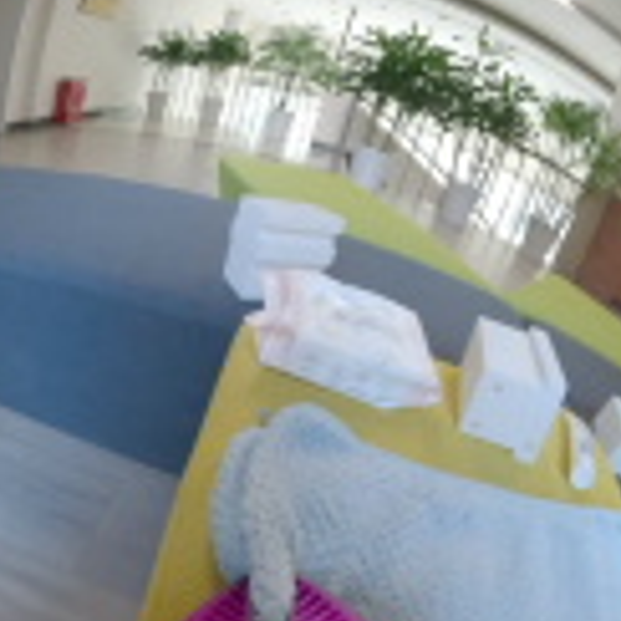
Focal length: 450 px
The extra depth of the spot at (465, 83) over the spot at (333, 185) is 2.06 meters.
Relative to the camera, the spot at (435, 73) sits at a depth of 3.41 meters.
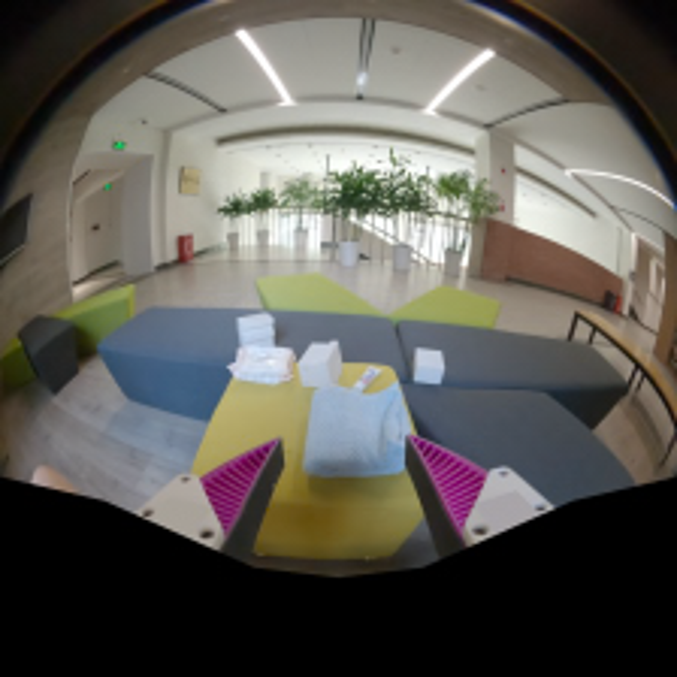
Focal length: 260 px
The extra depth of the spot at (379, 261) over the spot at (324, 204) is 0.71 meters.
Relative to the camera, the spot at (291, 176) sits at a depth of 6.66 meters.
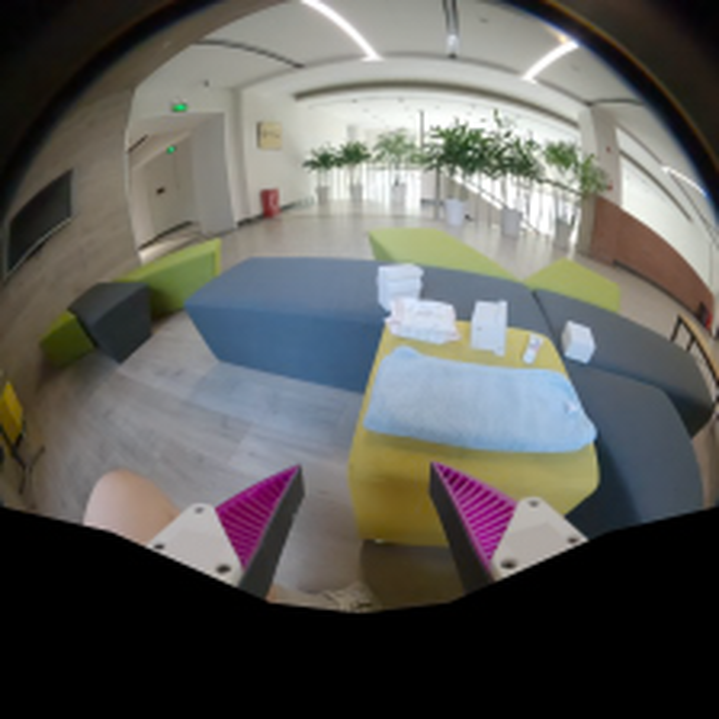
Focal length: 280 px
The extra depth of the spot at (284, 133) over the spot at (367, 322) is 3.69 meters.
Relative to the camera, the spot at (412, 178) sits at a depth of 5.13 meters.
